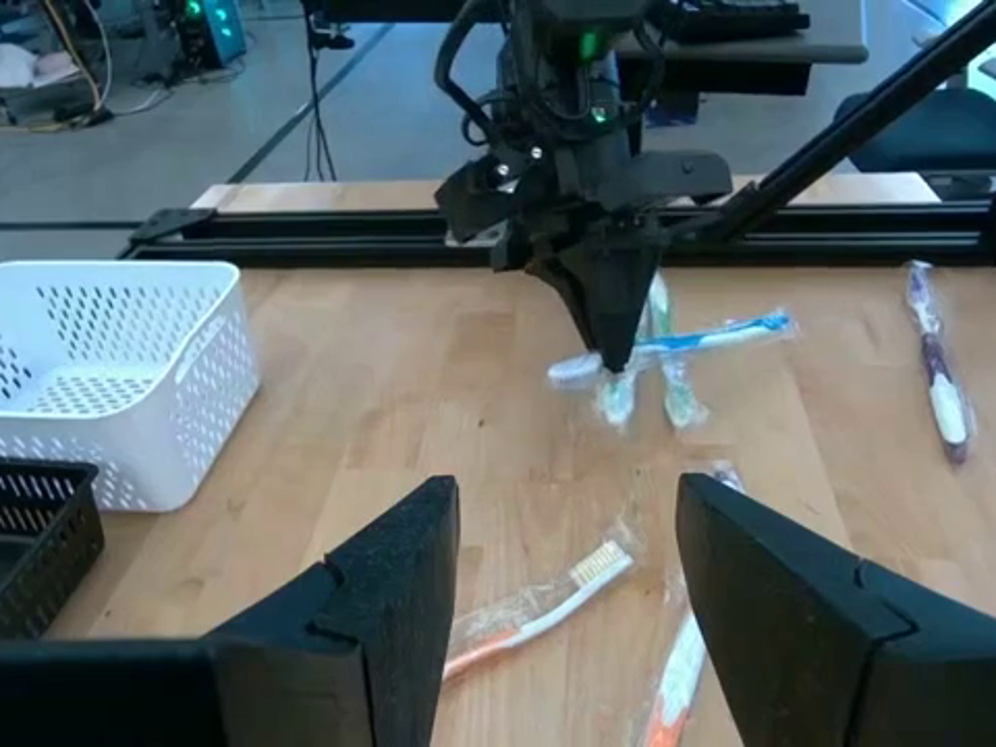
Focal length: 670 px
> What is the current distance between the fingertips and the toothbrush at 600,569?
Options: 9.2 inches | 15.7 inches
9.2 inches
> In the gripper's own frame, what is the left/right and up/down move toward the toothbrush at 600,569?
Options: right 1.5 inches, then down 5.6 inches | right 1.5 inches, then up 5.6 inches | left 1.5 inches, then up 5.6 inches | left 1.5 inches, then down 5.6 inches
right 1.5 inches, then down 5.6 inches
